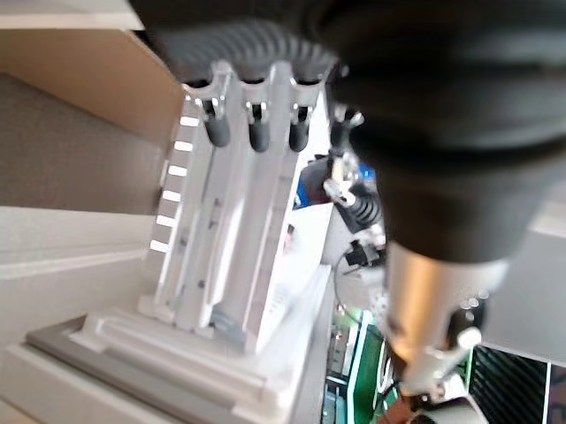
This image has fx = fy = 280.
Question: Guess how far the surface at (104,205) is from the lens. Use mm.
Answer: About 950 millimetres.

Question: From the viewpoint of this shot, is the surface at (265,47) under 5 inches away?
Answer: Yes.

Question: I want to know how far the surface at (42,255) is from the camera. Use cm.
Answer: About 86.8 centimetres.

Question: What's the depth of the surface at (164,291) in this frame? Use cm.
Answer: About 27.3 centimetres.

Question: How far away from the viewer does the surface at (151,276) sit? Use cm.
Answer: About 29.2 centimetres.

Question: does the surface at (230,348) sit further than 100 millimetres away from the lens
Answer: Yes.

